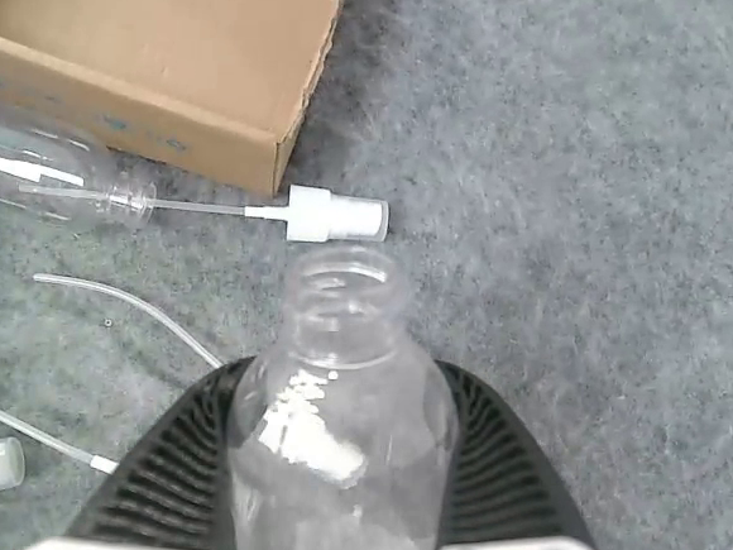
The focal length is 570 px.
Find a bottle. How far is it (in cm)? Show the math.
Position in the image: (343, 421)
Edge pixels: (230, 416), (455, 416)
Apparent span = 455 − 230 = 225 px
True span ≈ 4.4 cm
Depth = focal length × true span / apparent span = 570 × 4.4 / 225 = 11.1 cm
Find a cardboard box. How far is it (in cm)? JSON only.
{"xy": [191, 75], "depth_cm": 26.0}
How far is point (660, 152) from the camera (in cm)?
29.6
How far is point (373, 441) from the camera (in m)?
0.11
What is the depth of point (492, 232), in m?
0.27
